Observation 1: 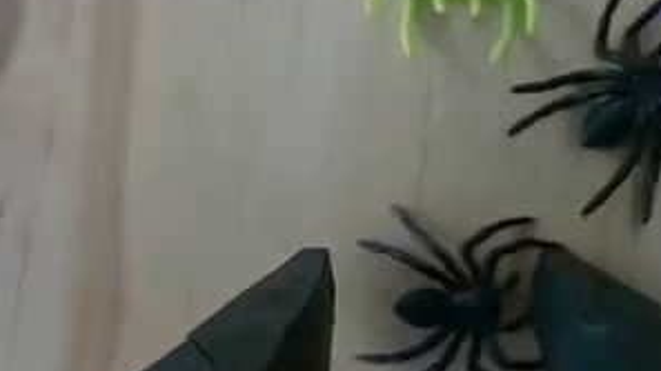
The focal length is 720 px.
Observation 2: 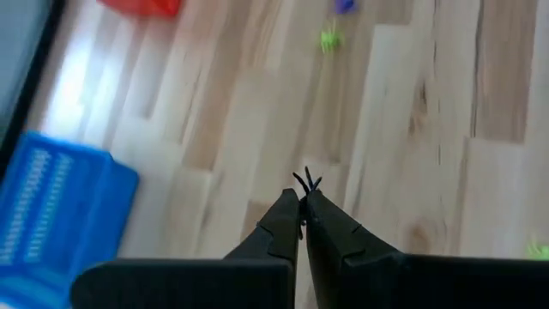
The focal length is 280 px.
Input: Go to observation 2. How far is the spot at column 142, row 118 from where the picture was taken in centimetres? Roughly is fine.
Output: approximately 32 cm
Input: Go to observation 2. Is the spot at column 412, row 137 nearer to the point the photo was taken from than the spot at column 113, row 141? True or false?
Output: true
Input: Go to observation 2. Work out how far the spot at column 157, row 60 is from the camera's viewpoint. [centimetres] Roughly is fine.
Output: approximately 33 cm
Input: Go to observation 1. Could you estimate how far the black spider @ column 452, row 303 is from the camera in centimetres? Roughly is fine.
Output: approximately 11 cm
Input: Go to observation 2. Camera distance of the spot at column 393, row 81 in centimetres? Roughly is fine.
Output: approximately 26 cm
